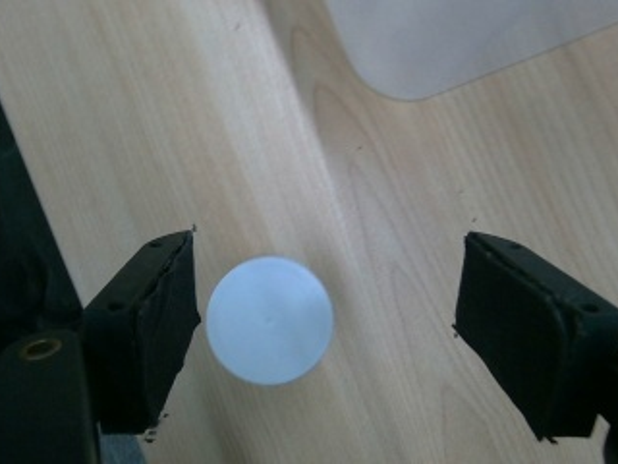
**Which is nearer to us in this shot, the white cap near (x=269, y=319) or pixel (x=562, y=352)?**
pixel (x=562, y=352)

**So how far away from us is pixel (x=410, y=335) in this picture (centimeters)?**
18.7 cm

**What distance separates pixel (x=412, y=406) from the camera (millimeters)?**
186 mm

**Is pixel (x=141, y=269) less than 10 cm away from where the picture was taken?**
yes

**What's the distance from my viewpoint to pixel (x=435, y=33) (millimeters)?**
193 mm

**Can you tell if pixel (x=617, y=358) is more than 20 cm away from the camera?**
no

